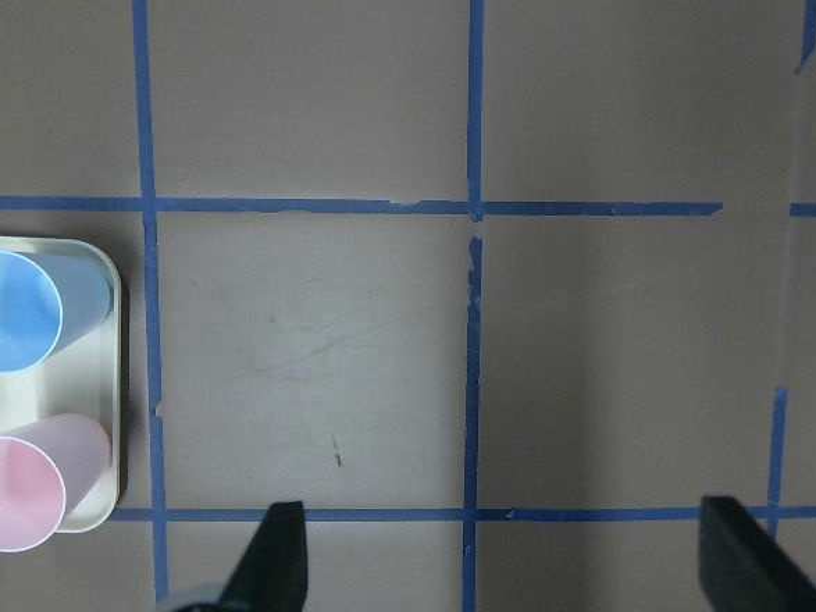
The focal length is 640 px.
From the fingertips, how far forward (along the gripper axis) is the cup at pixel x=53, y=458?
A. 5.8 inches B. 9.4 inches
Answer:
B. 9.4 inches
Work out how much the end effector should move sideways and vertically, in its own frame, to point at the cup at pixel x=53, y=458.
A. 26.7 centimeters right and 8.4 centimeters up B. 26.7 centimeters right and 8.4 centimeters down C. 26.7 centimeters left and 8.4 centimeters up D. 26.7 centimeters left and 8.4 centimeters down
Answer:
D. 26.7 centimeters left and 8.4 centimeters down
